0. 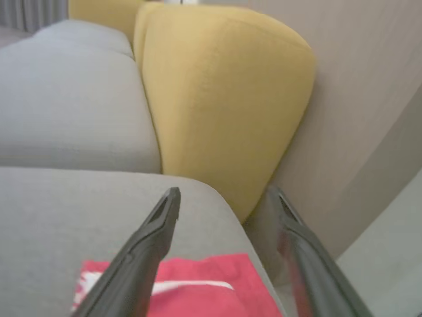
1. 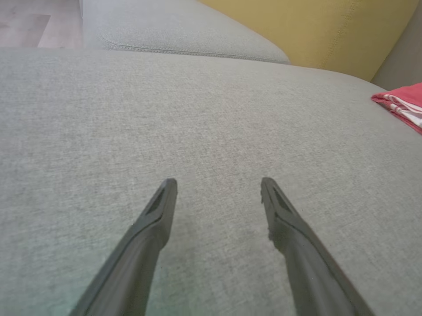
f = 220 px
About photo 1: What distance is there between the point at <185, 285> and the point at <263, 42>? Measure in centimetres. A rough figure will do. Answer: 72
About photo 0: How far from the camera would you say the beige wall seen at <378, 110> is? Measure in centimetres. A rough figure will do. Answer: 38
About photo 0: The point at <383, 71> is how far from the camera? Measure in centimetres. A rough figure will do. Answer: 38
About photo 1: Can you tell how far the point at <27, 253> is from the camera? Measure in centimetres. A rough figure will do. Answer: 8
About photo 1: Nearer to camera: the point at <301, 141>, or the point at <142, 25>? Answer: point at <301, 141>
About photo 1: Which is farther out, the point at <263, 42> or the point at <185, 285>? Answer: point at <263, 42>
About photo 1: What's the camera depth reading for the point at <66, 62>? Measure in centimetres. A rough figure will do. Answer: 22
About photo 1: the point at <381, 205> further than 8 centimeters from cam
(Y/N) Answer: Y
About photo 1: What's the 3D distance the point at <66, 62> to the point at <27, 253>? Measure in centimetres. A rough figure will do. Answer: 20
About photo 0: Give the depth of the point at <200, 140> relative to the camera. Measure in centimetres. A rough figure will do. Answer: 49
